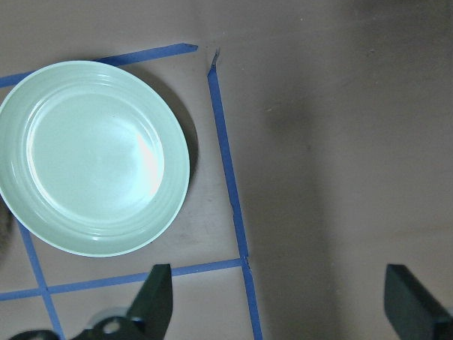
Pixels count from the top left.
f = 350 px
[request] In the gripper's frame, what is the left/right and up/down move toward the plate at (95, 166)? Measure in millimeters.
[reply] 168 mm left, 28 mm up
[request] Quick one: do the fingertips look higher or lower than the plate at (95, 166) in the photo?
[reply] lower
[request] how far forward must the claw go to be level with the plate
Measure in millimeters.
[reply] ~208 mm
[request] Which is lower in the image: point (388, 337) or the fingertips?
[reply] point (388, 337)
